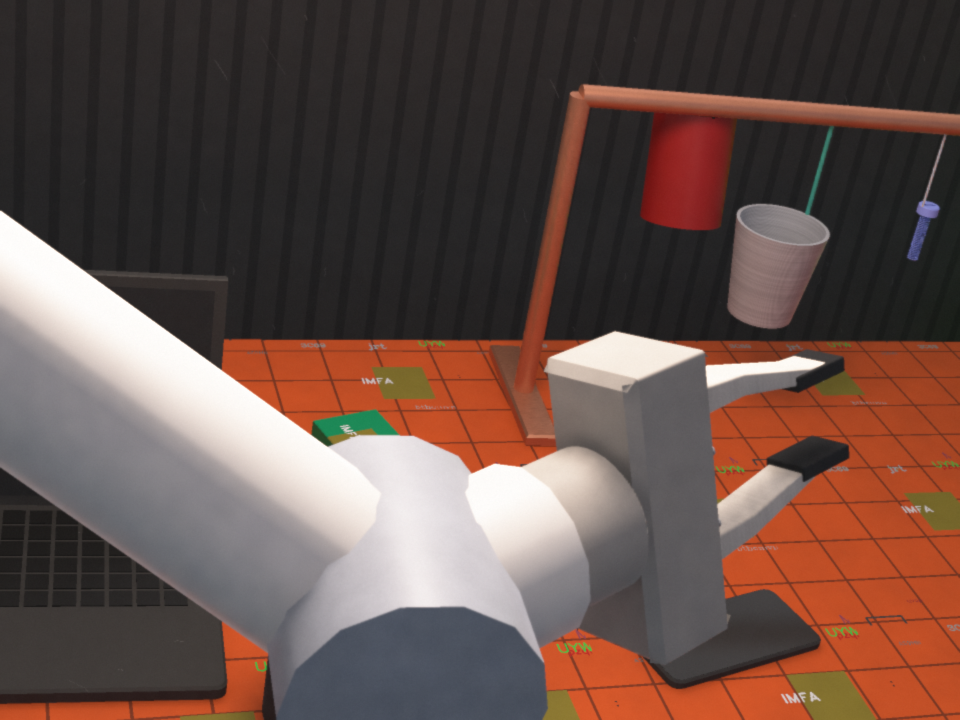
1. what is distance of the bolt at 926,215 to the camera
1.43 meters
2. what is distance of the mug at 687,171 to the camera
1.36 meters
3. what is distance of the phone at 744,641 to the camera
1.18 meters
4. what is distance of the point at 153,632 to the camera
1.08 meters
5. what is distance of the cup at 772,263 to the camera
1.36 meters
